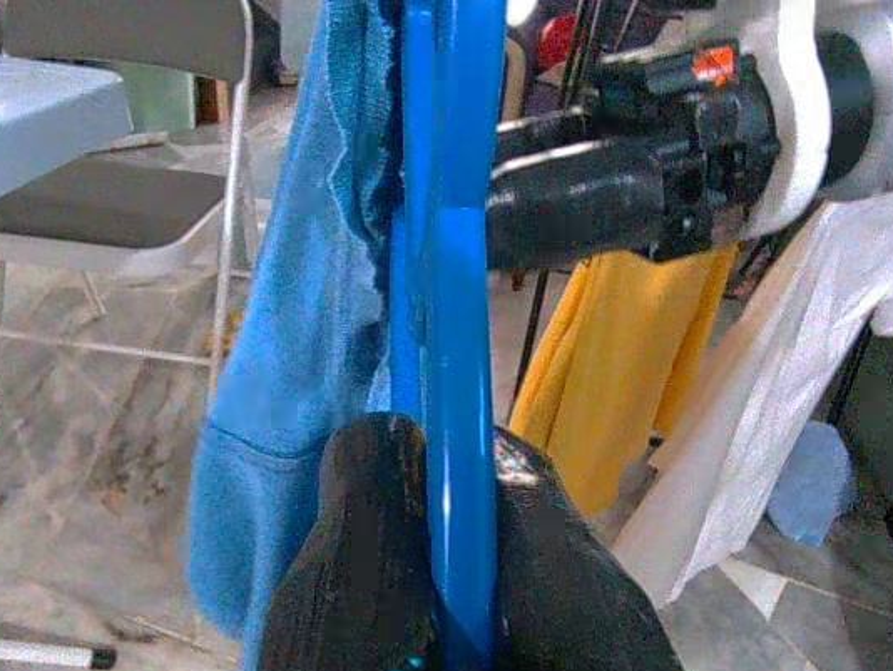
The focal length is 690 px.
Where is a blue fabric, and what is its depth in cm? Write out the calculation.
Position in the image: (815, 492)
Edge pixels: (792, 538), (841, 439)
Size in pixels = √((841 − 792)² + (538 − 439)²) = 110 px
Physical size ≈ 19.9 cm
Distance = focal length × physical size / size in pixels = 690 × 19.9 / 110 = 124.8 cm
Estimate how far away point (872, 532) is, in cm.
120.3
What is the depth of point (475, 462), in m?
0.065
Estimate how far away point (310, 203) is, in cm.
13.9
